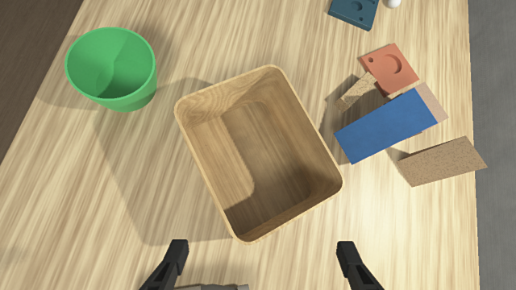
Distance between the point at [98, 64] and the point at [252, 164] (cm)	25.4
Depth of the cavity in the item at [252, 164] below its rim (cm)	9.7
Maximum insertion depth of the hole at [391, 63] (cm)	0.7
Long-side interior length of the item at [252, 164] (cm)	16.2
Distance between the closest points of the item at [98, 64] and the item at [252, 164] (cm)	5.8
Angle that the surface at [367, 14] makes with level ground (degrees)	0
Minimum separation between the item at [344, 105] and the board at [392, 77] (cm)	1.3
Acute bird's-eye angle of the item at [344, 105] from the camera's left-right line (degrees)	44
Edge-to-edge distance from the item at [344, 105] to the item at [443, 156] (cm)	11.2
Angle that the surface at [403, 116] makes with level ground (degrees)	44
